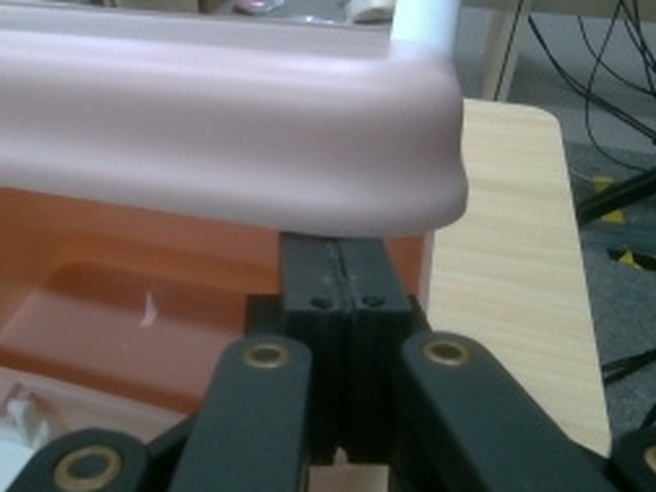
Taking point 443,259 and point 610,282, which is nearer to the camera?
point 443,259

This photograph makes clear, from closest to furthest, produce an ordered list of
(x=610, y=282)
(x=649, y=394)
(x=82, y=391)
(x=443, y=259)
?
(x=82, y=391) → (x=443, y=259) → (x=649, y=394) → (x=610, y=282)

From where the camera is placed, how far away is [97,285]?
32.0 cm

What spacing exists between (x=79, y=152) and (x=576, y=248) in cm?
33.4

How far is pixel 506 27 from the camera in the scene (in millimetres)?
1492

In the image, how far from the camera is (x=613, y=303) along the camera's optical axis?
1.143m

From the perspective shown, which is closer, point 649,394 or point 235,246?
point 235,246

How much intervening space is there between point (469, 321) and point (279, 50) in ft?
0.840

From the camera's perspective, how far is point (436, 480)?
0.224 ft

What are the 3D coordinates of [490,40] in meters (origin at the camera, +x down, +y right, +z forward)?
(-0.570, 0.445, 1.588)

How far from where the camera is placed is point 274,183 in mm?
86

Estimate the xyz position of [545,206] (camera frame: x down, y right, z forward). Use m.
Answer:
(-0.027, 0.144, 0.392)

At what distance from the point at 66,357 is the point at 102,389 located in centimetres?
3.0

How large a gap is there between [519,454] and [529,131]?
0.445 meters

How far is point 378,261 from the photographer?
86 millimetres

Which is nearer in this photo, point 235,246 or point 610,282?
point 235,246

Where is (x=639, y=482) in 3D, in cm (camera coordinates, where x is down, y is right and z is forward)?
(2.1, 2.8, 5.4)

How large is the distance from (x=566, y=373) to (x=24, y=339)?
0.280m

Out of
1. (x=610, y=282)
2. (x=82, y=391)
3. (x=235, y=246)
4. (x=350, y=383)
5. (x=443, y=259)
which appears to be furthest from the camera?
(x=610, y=282)

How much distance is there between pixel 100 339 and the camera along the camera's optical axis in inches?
11.60

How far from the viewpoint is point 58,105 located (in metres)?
0.090

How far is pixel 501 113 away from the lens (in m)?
0.486

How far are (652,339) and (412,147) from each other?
1161 mm
